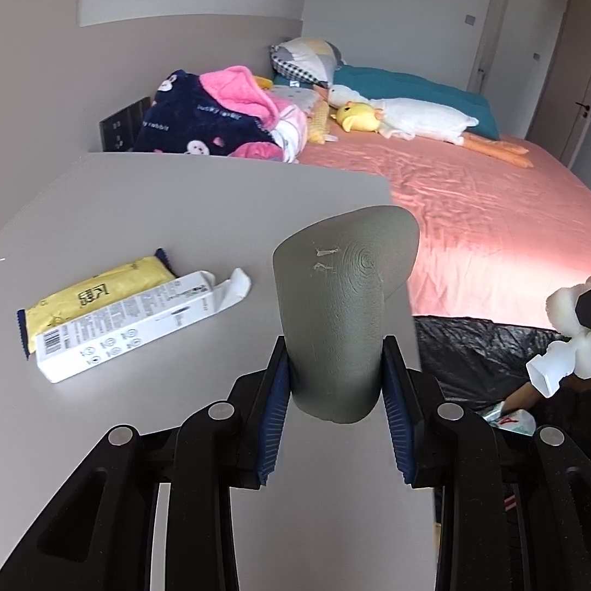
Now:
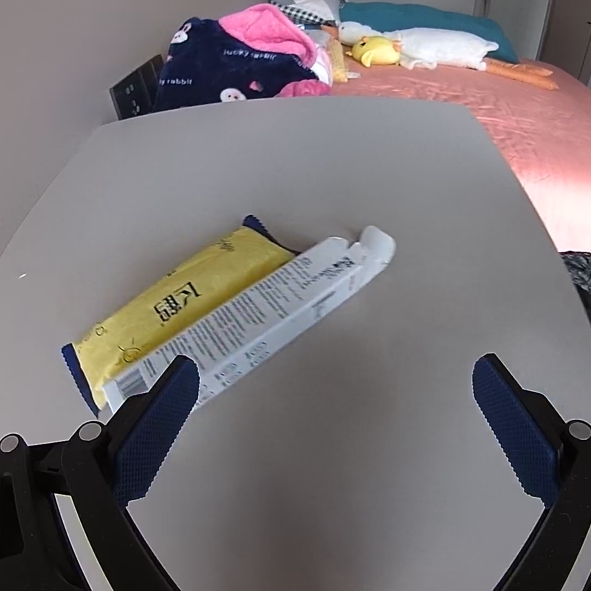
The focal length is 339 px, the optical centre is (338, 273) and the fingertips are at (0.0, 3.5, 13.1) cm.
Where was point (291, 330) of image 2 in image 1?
[157, 327]
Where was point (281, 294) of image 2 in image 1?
[153, 301]
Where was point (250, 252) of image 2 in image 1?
[148, 273]
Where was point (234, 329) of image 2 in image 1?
[119, 317]
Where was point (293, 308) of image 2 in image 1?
[157, 311]
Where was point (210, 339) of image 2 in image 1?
[103, 320]
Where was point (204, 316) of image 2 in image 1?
[105, 306]
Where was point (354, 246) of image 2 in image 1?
[225, 282]
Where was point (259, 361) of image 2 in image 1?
[134, 344]
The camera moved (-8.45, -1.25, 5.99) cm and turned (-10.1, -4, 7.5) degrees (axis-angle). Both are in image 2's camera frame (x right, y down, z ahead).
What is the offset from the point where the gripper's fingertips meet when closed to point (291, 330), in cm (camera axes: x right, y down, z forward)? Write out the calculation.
Match in image 1: (157, 327)
Lens distortion: too large to triangulate
Estimated depth ≈ 16.2 cm
Right of the camera = (x − centre x) × depth ÷ focal length = (291 − 338) × 16.2 ÷ 339 = -2.2 cm
Down from the camera = (y − centre y) × depth ÷ focal length = (330 − 273) × 16.2 ÷ 339 = 2.7 cm
From the fingertips = (right, down, depth) − fingertips = (-2.2, 2.7, 16.2) − (0.0, 3.5, 13.1) = (-2.2, -0.8, 3.1) cm
Would the fingertips close on that exact spot? no
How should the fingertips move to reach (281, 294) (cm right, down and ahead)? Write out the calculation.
Match in image 1: (153, 301)
Lens distortion: too large to triangulate
Estimated depth ≈ 15.8 cm
Right of the camera = (x − centre x) × depth ÷ focal length = (281 − 338) × 15.8 ÷ 339 = -2.7 cm
Down from the camera = (y − centre y) × depth ÷ focal length = (294 − 273) × 15.8 ÷ 339 = 1.0 cm
From the fingertips = (right, down, depth) − fingertips = (-2.7, 1.0, 15.8) − (0.0, 3.5, 13.1) = (-2.7, -2.5, 2.7) cm
Would the fingertips close on that exact spot? no
